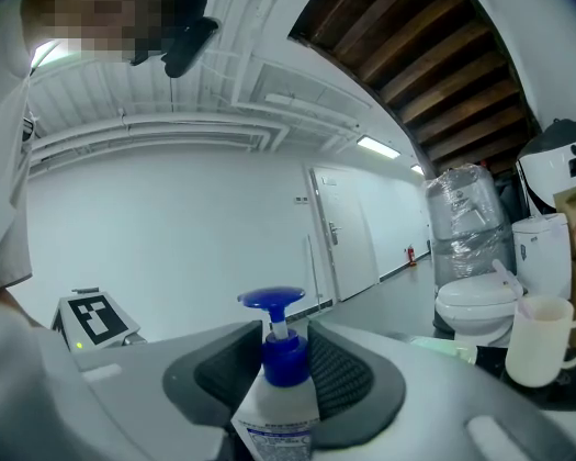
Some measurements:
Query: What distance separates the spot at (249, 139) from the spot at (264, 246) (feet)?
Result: 4.5 feet
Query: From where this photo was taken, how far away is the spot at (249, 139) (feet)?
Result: 6.5 feet
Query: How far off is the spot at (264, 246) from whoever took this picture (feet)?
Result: 6.1 feet
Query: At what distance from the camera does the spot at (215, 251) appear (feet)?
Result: 5.3 feet
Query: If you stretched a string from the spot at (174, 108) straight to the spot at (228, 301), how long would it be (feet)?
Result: 7.3 feet
